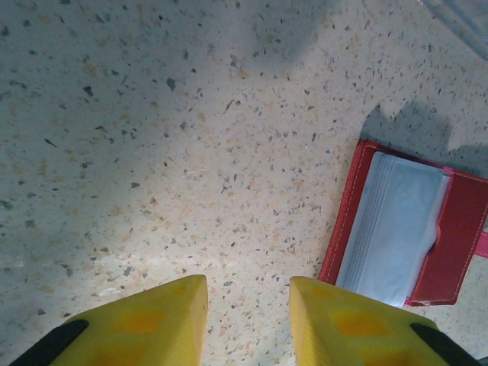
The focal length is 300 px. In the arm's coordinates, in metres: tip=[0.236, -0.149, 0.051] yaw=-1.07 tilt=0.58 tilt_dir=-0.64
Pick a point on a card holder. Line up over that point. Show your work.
Card holder: pixel (432, 284)
Spot straight below the gripper: (198, 240)
Gap right in the image ≈ 0.179 m
Gap up in the image ≈ -0.074 m
Image right, in the arm's axes = (cos(yaw), sin(yaw)) = (cos(-1.07), sin(-1.07)) = (0.480, -0.877)
Image up, in the arm's axes = (-sin(yaw), cos(yaw)) = (0.877, 0.480)
Move = gap right × image right + gap up × image up = 0.179 × (0.480, -0.877) + (-0.074) × (0.877, 0.480) = (0.021, -0.193) m
Target = tip + move = (0.236, -0.149) + (0.021, -0.193) = (0.257, -0.342) m
Length of the move = √(0.021² + (-0.193)²) = 0.194 m
Lined up before moving (within 0.02 m)? 0.194 ≥ 0.02, so no
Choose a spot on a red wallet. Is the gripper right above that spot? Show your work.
Red wallet: pixel (461, 239)
Spot straight below the gripper: (198, 240)
Gap right in the image ≈ 0.209 m
Gap up in the image ≈ -0.044 m
Image right, in the arm's axes = (cos(yaw), sin(yaw)) = (cos(-1.07), sin(-1.07)) = (0.480, -0.877)
Image up, in the arm's axes = (-sin(yaw), cos(yaw)) = (0.877, 0.480)
Move = gap right × image right + gap up × image up = 0.209 × (0.480, -0.877) + (-0.044) × (0.877, 0.480) = (0.062, -0.204) m
Target = tip + move = (0.236, -0.149) + (0.062, -0.204) = (0.298, -0.353) m
Length of the move = √(0.062² + (-0.204)²) = 0.213 m
Lined up (within 0.02 m)? 0.213 ≥ 0.02, so no
